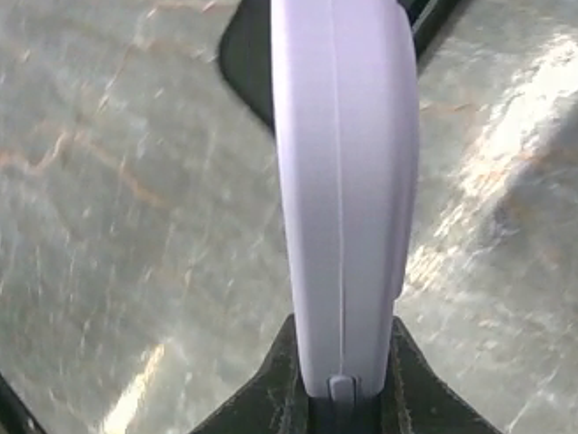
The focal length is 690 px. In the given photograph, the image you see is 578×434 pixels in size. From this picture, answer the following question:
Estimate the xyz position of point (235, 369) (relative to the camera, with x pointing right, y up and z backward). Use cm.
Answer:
(-2.5, -7.2, -32.7)

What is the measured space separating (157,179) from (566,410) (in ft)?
0.694

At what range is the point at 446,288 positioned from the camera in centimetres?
25.5

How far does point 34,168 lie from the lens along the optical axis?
39.9 centimetres

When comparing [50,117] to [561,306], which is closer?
[561,306]

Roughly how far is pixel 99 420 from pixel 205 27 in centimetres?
22.6

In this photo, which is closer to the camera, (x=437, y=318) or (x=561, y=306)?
(x=561, y=306)

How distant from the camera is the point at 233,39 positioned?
28.8 centimetres

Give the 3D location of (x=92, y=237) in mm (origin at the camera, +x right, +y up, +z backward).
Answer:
(-103, -11, -377)

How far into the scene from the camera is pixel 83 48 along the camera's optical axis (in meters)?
0.360

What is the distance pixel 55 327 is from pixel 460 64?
0.282 meters

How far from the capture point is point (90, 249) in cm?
37.9

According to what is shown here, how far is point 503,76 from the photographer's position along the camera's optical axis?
231 mm

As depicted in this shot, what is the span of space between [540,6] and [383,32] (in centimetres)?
17.9

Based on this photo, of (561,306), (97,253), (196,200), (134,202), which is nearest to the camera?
(561,306)

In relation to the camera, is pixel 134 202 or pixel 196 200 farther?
pixel 134 202

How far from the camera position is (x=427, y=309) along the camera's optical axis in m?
0.261

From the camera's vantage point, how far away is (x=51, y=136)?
0.386 meters

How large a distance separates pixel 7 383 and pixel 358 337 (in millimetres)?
415

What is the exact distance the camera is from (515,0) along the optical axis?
0.226 metres

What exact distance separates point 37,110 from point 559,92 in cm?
28.2

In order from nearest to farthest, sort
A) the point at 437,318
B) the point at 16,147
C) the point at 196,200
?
the point at 437,318
the point at 196,200
the point at 16,147

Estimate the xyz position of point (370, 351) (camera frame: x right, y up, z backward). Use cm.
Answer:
(1.1, -1.7, -8.8)
